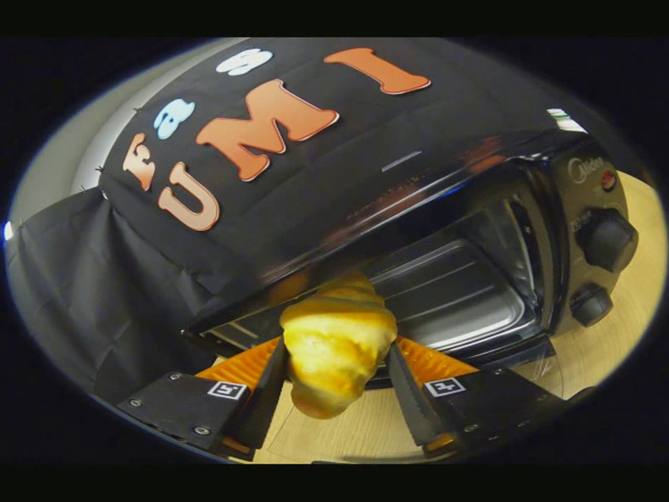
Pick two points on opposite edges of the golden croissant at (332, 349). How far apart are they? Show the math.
Actual size ≈ 6.4 cm
Edges: (290, 375), (392, 313)
Apparent size = √((392 - 290)² + (375 - 313)²) = 119 px
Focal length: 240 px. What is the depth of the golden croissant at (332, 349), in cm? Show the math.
Depth = focal length × actual size / apparent size = 240 × 6.4 / 119 = 12.9 cm
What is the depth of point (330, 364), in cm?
11.6
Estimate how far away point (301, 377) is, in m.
0.121
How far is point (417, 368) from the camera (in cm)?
9.9
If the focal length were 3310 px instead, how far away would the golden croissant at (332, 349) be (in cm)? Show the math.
Depth = focal length × actual size / apparent size = 3310 × 6.4 / 119 = 178.0 cm
